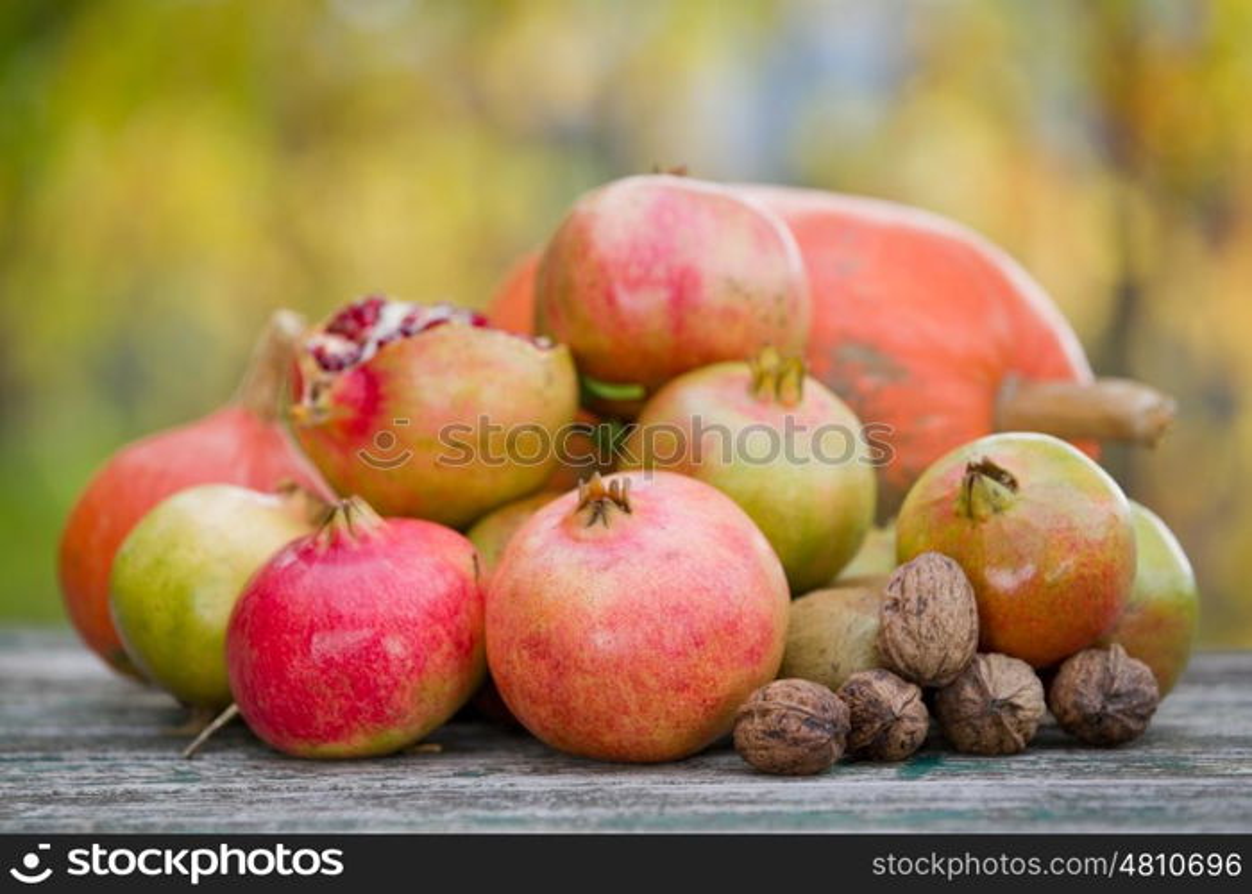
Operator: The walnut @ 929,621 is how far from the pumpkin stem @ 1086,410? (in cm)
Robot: about 21.4 centimeters
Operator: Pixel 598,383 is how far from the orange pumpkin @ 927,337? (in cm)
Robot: about 17.3 centimeters
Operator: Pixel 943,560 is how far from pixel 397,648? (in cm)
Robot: about 15.8 centimeters
